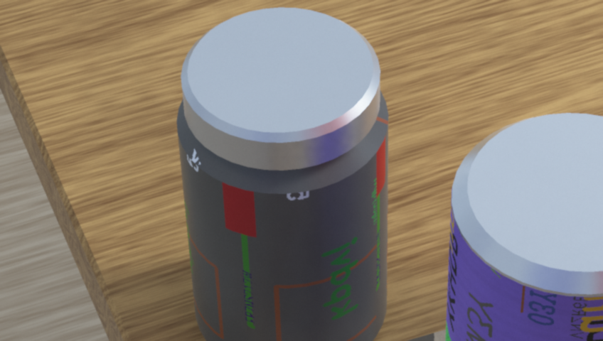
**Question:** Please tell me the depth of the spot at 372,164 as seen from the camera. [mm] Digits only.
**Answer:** 572

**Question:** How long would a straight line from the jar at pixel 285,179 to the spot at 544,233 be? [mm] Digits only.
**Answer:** 89

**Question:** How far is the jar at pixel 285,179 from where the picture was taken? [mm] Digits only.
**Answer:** 560

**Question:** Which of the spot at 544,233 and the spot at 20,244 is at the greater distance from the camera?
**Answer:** spot at 20,244

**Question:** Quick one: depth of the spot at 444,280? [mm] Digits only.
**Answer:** 655

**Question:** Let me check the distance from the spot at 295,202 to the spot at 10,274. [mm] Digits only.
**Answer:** 1308

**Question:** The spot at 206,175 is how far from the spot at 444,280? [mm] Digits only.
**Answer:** 120

